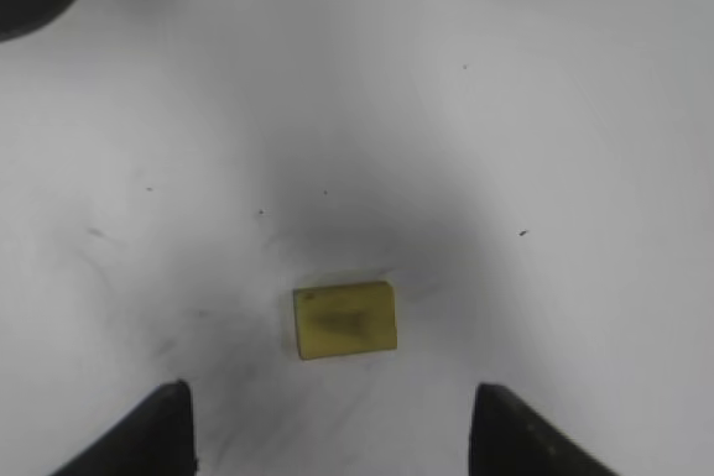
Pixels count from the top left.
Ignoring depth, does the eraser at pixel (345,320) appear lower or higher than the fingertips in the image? higher
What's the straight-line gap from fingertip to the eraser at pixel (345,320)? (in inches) ~2.9 inches
